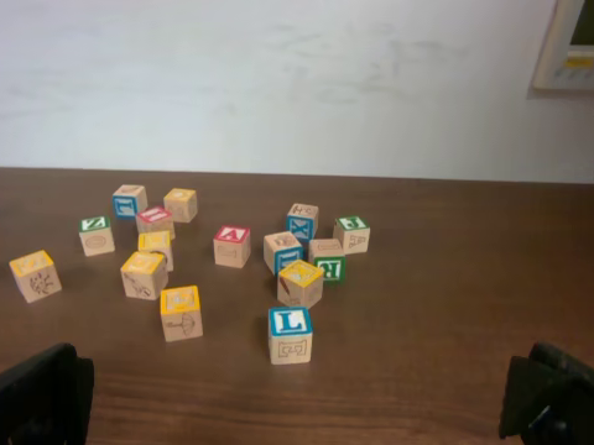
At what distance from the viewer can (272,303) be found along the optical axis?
0.370 metres

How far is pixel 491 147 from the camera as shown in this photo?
2.095 feet

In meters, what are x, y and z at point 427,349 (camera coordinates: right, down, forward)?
(0.105, 0.103, 0.330)

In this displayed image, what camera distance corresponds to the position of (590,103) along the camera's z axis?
608 millimetres

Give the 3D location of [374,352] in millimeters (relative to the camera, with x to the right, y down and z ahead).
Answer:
(61, 104, 323)

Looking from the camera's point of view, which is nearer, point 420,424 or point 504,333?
point 420,424

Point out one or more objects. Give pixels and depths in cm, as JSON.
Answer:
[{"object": "white wall", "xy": [255, 74], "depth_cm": 57.2}]

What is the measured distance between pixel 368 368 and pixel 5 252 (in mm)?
399

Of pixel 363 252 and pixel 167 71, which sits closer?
pixel 363 252

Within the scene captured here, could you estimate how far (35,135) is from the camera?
0.607m

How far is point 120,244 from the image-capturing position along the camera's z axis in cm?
44.6

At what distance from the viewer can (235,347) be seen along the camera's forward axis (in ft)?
1.052

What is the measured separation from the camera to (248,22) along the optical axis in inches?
21.21

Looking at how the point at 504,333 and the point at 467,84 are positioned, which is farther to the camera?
the point at 467,84

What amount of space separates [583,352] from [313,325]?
8.68 inches

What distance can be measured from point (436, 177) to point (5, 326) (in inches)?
23.67

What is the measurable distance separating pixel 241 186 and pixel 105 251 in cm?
23.0

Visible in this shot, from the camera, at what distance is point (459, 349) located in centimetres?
33.2
